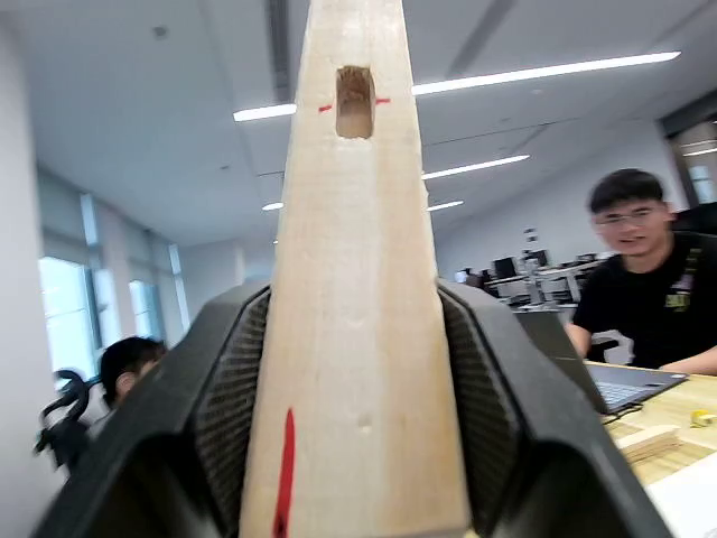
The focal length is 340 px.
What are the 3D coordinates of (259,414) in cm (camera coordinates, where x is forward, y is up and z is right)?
(6.5, -2.6, -1.9)

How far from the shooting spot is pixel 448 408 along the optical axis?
0.065 meters

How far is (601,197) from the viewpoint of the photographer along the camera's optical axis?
3.293ft

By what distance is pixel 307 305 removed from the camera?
0.238 feet

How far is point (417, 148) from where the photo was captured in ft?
0.298

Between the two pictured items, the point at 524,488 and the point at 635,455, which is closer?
the point at 524,488

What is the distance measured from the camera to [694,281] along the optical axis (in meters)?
0.957

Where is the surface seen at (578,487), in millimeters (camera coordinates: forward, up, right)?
(47, -29, 31)

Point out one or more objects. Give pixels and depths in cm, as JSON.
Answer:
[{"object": "red stroke", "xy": [286, 471], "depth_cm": 6.0}]

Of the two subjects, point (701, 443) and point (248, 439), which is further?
point (701, 443)

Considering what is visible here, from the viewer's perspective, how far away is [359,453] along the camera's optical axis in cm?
6.1

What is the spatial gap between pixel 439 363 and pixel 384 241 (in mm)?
30

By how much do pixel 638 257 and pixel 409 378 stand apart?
1277 millimetres

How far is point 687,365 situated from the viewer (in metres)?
0.884

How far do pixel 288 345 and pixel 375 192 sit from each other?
0.141ft

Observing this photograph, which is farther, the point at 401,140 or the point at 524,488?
the point at 401,140

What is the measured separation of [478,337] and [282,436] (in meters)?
0.040

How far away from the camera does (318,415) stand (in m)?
0.063
